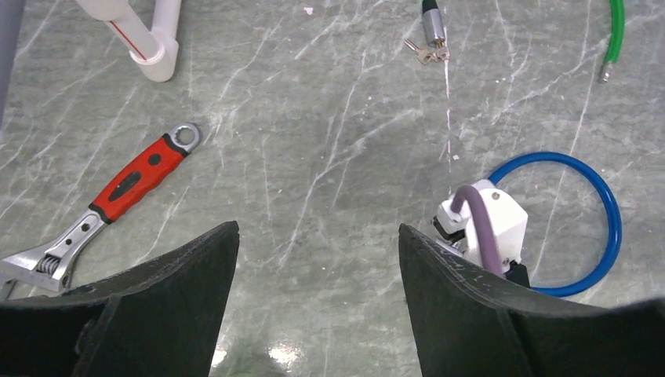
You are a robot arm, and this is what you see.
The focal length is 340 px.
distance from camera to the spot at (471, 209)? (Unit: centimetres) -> Around 23.4 cm.
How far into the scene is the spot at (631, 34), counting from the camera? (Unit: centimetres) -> Close to 47.6 cm.
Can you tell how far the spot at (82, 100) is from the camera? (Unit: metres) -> Estimated at 0.374 m.
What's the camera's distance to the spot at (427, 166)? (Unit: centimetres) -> 40.9 cm, roughly.
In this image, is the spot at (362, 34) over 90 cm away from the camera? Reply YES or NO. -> NO
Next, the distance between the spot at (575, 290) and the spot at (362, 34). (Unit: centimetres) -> approx 40.1 cm
